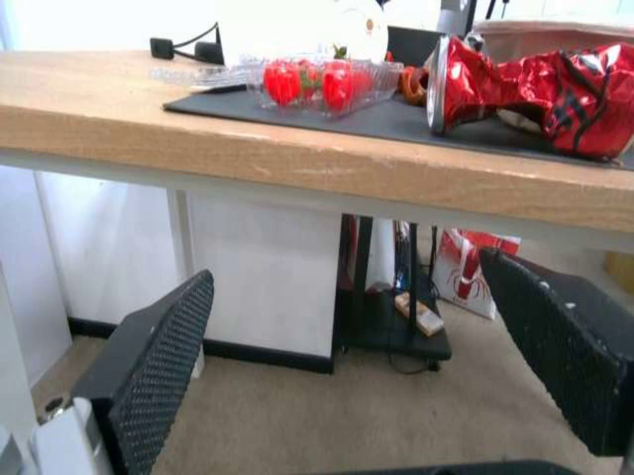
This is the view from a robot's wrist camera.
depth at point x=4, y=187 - 81.6 cm
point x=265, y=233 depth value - 93.8 cm
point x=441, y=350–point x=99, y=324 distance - 117.3 cm
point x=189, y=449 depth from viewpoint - 84.8 cm
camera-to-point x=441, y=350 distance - 111.0 cm
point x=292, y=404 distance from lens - 98.3 cm
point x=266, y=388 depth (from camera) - 101.6 cm
